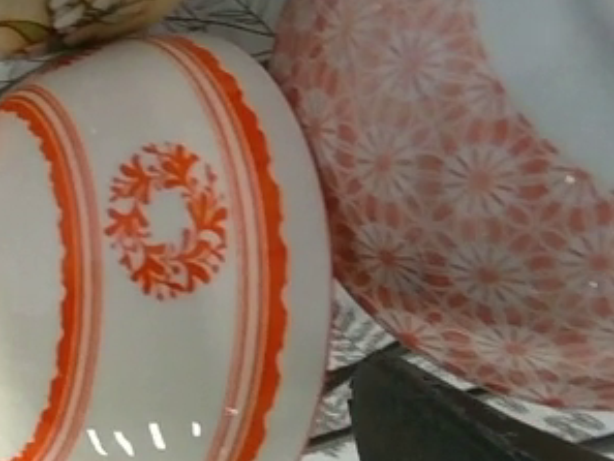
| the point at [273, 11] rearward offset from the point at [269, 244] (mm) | 96 |
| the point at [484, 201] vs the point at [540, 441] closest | point at [540, 441] |
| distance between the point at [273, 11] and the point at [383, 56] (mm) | 108 |
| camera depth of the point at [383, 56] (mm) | 150 |
